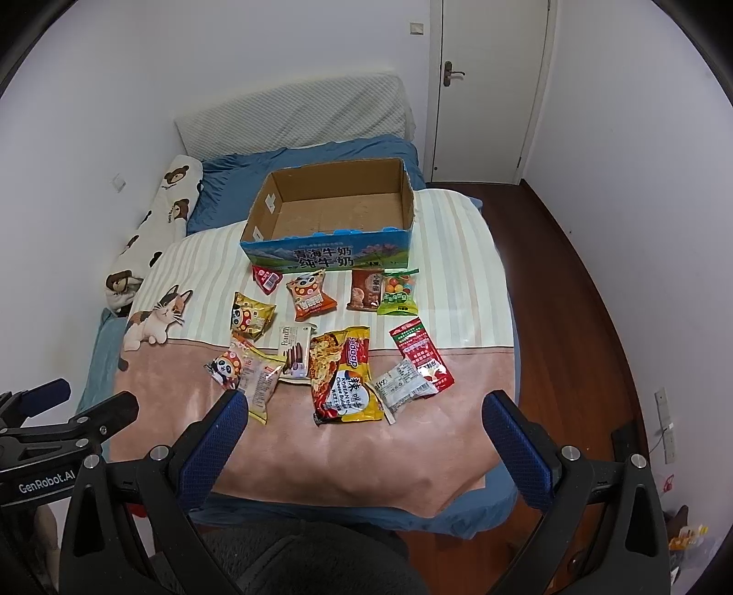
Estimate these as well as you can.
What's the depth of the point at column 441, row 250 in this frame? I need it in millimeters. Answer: 616
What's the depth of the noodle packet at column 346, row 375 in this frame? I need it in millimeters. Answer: 488
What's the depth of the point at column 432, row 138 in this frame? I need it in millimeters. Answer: 1725
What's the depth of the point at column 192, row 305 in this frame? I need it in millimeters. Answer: 600
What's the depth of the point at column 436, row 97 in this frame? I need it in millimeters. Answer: 1430
